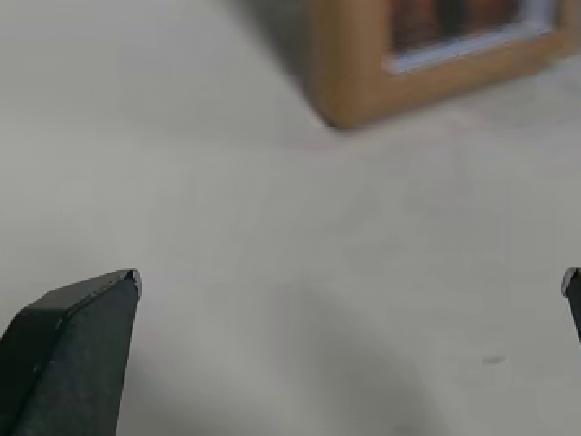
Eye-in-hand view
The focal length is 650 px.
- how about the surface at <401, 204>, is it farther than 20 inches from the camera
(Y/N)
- N
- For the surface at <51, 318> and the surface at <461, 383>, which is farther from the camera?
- the surface at <461, 383>
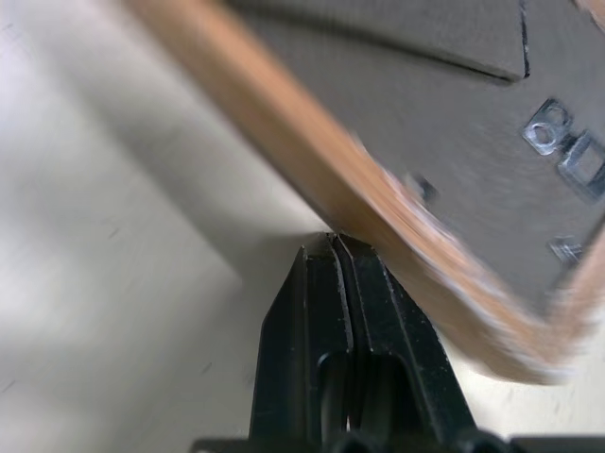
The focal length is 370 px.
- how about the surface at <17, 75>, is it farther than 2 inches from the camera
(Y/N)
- Y
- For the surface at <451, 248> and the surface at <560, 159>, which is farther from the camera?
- the surface at <560, 159>
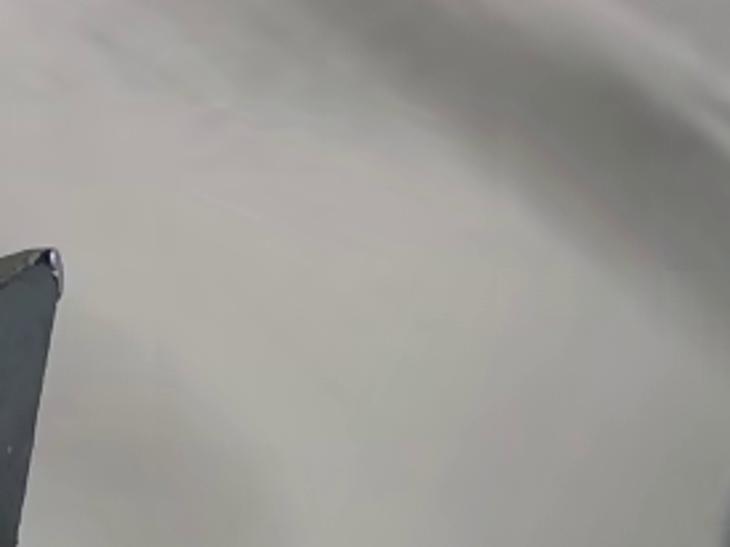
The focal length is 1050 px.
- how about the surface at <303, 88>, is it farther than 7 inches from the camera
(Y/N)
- Y
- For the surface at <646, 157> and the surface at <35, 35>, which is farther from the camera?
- the surface at <646, 157>
